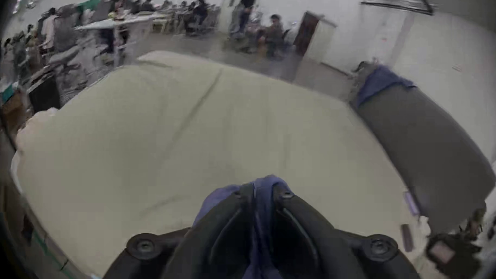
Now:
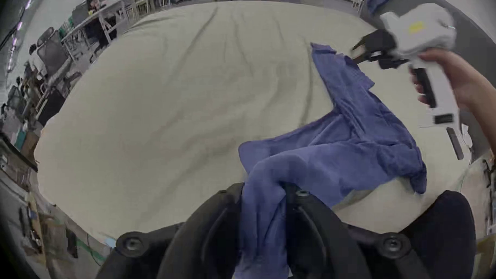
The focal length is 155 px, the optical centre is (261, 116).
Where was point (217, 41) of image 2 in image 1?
[208, 126]
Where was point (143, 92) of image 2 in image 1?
[134, 160]
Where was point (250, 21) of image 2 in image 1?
[243, 105]
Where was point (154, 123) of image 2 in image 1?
[141, 198]
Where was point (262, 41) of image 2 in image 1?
[247, 136]
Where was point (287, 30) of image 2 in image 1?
[273, 125]
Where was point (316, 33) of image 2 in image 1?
[298, 132]
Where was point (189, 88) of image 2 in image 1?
[175, 175]
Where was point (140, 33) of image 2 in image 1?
[144, 74]
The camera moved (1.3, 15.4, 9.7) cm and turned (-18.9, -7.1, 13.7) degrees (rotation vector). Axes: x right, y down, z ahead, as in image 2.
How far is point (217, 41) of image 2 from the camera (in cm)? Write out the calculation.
In image 1: (208, 126)
Lens distortion: too large to triangulate
Depth by eye ≈ 51.3 cm
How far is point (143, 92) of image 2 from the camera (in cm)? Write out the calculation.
In image 1: (134, 160)
Lens distortion: too large to triangulate
Depth by eye ≈ 35.1 cm
